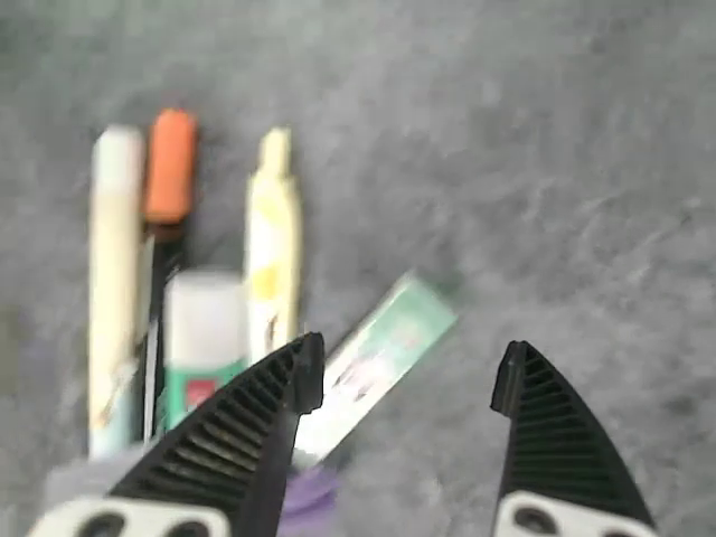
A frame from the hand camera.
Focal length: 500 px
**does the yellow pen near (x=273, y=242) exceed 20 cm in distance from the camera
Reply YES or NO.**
NO

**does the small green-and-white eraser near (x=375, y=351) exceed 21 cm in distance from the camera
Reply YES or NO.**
NO

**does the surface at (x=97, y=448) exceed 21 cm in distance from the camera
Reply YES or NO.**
NO

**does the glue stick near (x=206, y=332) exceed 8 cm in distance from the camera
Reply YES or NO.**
YES

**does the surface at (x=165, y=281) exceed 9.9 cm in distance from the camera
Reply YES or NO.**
YES

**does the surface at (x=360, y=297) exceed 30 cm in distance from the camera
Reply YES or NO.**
NO

